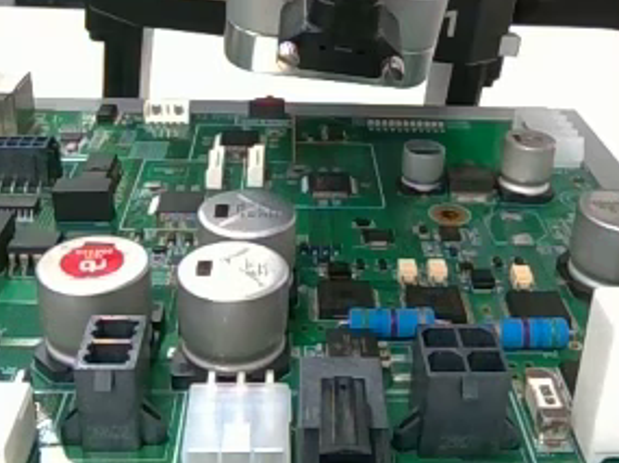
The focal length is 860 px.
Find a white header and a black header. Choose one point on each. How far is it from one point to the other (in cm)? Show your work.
White header: pixel (239, 438), depth ≈ 11.1 cm
Black header: pixel (463, 390), depth ≈ 11.7 cm
Gap across the image ≈ 3.0 cm
Depth gap = 11.7 − 11.1 = 0.6 cm
Total distance = √(gap across the image² + depth gap²) = √(3.0² + 0.6²) = 3.1 cm
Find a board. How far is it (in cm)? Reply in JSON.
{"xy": [389, 242], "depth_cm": 17.5}
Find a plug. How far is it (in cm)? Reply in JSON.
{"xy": [344, 420], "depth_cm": 11.2}
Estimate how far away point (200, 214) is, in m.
0.154
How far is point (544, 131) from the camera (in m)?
0.215
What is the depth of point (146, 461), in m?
0.119
